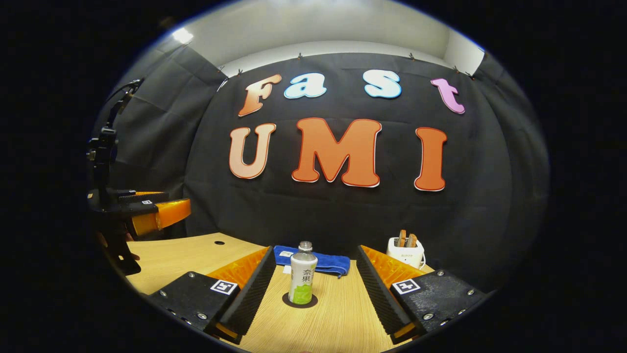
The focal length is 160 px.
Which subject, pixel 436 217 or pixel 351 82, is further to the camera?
pixel 351 82

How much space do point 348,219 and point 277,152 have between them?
453mm

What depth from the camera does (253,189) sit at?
27.93 inches

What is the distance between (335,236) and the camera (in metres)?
0.607

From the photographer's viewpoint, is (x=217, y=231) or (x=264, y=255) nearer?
(x=264, y=255)

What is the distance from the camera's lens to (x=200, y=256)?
432mm

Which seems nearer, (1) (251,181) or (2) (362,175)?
(2) (362,175)

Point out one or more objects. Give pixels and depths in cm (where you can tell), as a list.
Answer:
- dark round coaster (301, 305)
- wooden table (338, 318)
- white toaster (405, 251): 37.4 cm
- folded blue cloth (332, 264): 52.3 cm

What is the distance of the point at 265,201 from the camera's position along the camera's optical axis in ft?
2.247

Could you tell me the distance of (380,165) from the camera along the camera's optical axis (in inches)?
22.50

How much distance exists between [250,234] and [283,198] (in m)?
0.289

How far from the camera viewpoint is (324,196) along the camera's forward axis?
621mm

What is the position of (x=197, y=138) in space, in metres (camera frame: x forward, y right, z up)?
(0.847, -0.832, 0.343)

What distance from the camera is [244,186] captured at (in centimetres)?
72.5

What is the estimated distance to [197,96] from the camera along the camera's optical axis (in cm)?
77.1

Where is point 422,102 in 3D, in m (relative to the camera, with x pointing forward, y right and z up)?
(0.542, 0.531, 0.434)

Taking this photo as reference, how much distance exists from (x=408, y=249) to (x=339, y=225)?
0.975 ft

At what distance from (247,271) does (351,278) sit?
513 mm
